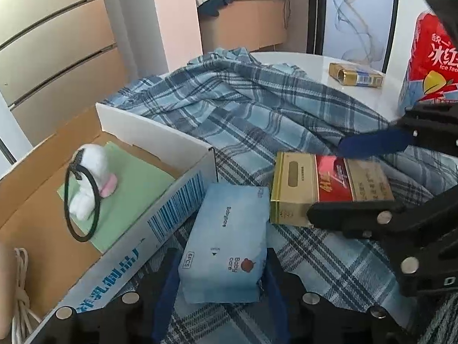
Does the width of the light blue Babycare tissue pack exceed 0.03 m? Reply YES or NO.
YES
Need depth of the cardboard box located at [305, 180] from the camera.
0.148 m
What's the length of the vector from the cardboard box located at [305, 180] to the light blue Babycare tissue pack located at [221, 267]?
0.082 m
